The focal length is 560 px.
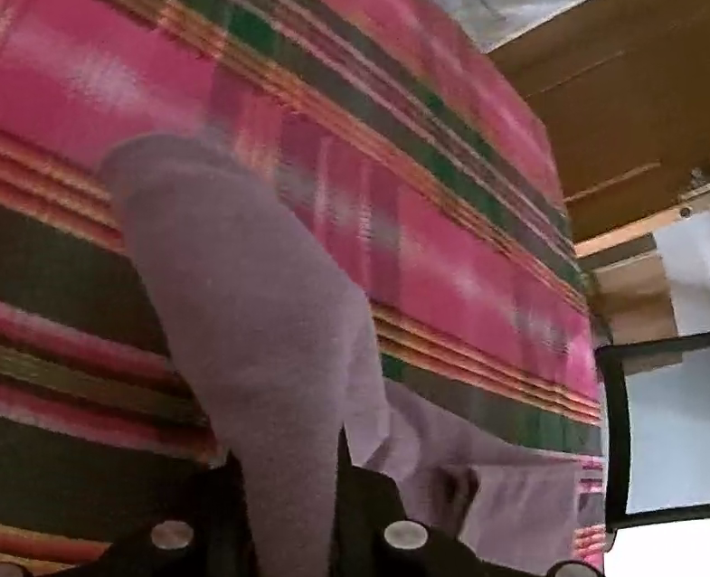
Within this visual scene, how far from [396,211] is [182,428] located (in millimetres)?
221

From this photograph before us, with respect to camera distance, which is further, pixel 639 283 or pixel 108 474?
pixel 639 283

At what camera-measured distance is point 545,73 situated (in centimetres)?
159.0

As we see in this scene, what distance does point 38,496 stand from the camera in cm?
15.8

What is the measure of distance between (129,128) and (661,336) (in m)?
1.333

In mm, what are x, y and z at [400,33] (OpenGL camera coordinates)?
(47, 239, -483)

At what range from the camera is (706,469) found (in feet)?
3.074

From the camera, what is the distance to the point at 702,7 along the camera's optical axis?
1.211 m

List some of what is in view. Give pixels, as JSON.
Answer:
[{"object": "mauve garment", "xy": [260, 297]}]

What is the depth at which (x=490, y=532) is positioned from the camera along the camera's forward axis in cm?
31.5

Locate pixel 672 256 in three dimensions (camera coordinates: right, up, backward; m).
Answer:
(0.849, 0.081, -1.301)

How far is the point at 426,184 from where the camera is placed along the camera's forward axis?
42.0 centimetres

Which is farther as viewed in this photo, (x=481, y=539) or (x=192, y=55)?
(x=481, y=539)

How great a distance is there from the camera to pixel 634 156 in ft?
3.799

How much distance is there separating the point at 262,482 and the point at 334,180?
0.257 meters

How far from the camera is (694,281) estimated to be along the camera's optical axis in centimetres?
123.5

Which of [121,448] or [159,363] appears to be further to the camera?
[159,363]

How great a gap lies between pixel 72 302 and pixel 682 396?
126.0 cm
